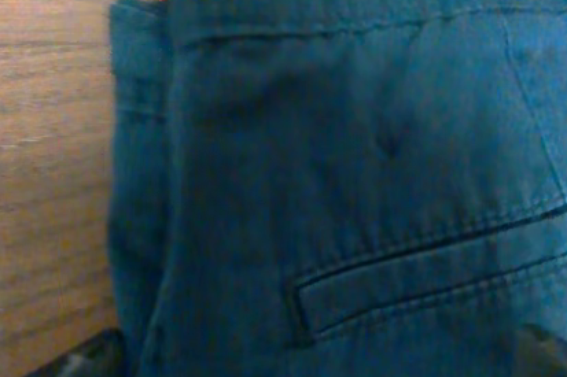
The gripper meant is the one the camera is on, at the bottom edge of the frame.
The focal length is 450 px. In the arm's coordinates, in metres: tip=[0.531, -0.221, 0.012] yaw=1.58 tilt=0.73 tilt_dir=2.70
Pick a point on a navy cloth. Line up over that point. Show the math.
Navy cloth: pixel (423, 128)
Spot straight below the gripper: (288, 355)
Error right in the picture ~ 0.041 m
Error up in the picture ~ 0.066 m
Picture right, in the arm's axes = (cos(yaw), sin(yaw)) = (cos(1.58), sin(1.58)) = (-0.009, 1.000)
Picture up, in the arm's axes = (-sin(yaw), cos(yaw)) = (-1.000, -0.009)
Move = error right * picture right + error up * picture up = 0.041 * (-0.009, 1.000) + 0.066 * (-1.000, -0.009) = (-0.066, 0.040) m
Target = tip + move = (0.531, -0.221) + (-0.066, 0.040) = (0.465, -0.181) m
Length of the move = sqrt((-0.066)**2 + 0.040**2) = 0.077 m
Lined up before moving (within 0.02 m)? 0.077 >= 0.02, so no
